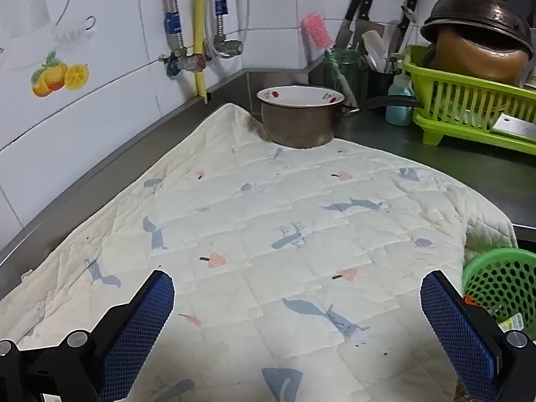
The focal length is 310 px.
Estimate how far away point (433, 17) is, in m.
0.535
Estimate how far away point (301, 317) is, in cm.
32.7
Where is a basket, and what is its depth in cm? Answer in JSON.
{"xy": [459, 106], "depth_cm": 57.0}
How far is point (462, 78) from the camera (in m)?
0.516
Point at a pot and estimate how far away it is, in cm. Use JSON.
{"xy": [298, 115], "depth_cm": 59.3}
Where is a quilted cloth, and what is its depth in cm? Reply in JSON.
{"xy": [295, 381], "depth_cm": 26.5}
